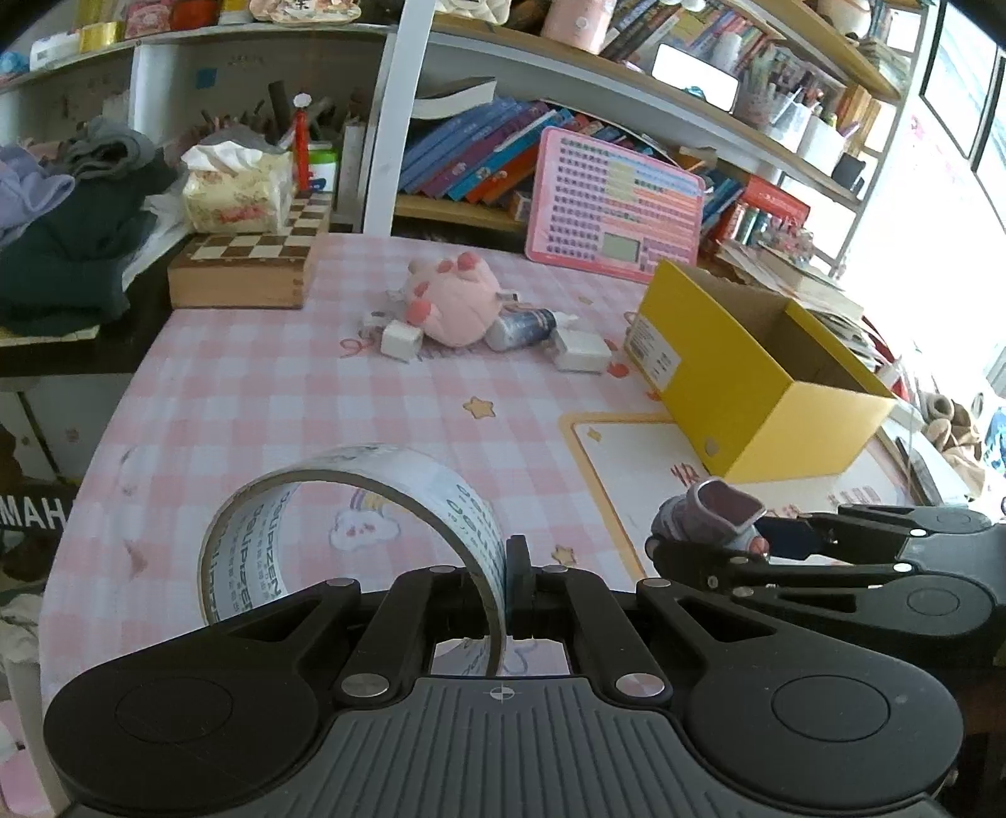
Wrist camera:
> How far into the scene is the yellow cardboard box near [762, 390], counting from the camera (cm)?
roughly 33.1 centimetres
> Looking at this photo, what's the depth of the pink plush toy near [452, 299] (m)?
roughly 0.390 metres
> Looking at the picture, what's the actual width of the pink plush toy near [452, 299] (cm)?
roughly 8.0 centimetres
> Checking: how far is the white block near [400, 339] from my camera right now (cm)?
roughly 38.3 centimetres
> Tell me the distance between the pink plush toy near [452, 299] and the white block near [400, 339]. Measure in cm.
roughly 5.6 centimetres
